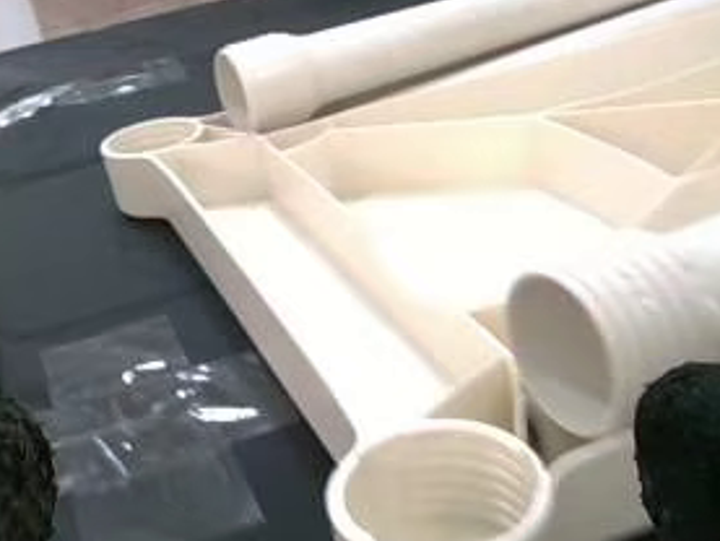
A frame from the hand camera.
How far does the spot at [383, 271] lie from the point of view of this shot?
Somewhere near 0.392 m.
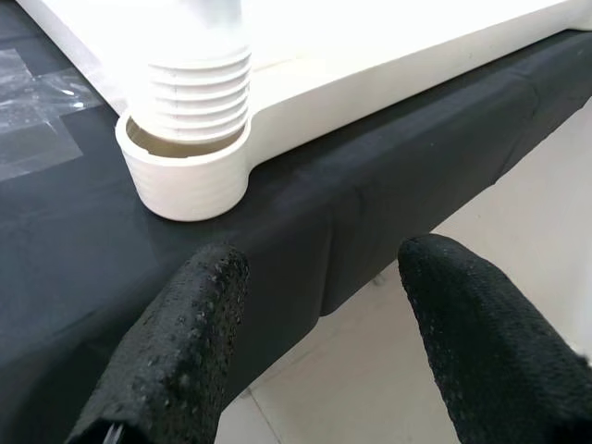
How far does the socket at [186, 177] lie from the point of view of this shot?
Somewhere near 0.146 m.
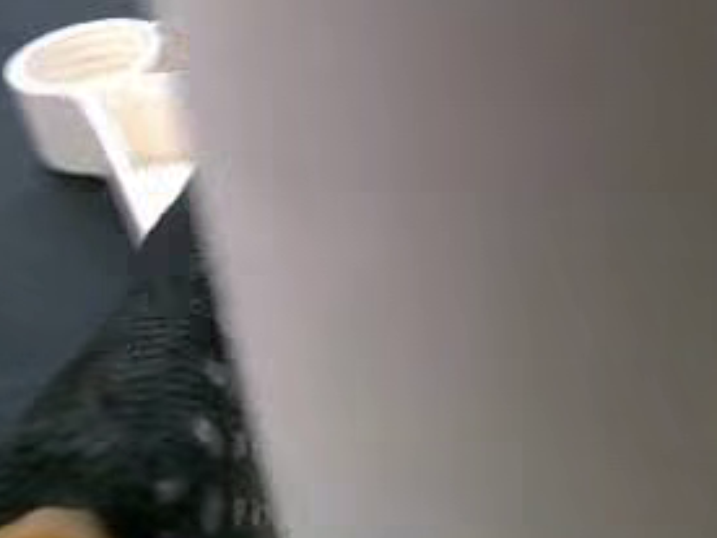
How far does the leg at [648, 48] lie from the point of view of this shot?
Somewhere near 0.046 m.
